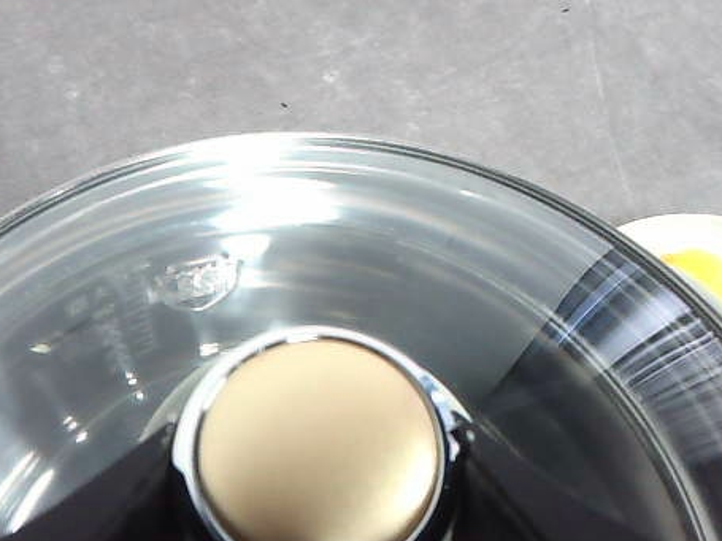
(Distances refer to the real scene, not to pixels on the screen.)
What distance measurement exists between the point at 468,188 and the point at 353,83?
10.88 inches

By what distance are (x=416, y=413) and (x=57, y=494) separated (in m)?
0.12

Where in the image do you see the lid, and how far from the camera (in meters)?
(273, 341), 0.116 meters

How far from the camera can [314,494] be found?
105mm

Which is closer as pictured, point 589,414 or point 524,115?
point 589,414

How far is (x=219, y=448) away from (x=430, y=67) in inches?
15.78

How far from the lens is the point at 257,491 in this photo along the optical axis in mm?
105

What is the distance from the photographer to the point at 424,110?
0.45 metres

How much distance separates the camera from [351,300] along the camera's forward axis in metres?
0.20

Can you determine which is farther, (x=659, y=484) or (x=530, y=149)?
(x=530, y=149)

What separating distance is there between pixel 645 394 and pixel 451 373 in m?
0.05

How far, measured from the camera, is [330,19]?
484 mm

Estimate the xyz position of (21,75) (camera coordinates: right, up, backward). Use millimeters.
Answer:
(-199, 115, -418)

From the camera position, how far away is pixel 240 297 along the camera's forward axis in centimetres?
19.6

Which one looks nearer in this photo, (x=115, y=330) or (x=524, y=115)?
(x=115, y=330)

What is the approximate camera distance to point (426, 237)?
195mm

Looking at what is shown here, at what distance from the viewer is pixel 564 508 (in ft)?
0.31

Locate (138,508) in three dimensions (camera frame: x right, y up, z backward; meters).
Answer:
(-0.032, -0.034, -0.100)
